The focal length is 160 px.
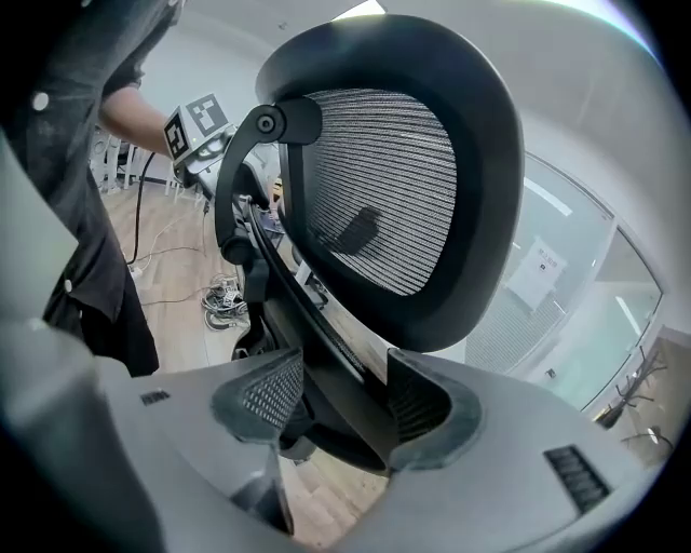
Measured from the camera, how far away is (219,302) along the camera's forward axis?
2.971 feet

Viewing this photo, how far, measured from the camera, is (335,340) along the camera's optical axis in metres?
0.103

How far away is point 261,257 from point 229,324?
103.9cm

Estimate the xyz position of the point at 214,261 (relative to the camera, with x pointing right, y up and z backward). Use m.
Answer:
(-1.157, 0.104, -1.196)

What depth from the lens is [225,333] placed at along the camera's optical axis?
0.827m

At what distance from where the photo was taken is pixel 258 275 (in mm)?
128

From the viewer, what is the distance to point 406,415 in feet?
0.235

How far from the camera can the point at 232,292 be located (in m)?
0.935

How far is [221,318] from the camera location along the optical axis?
864mm

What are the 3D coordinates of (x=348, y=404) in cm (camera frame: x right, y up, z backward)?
(0.1, -9.1, -9.6)

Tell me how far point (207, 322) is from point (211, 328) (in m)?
0.046

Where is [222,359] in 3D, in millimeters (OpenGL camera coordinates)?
(-699, -482, -729)

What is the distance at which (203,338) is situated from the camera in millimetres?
729

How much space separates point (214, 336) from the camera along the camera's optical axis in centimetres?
77.6
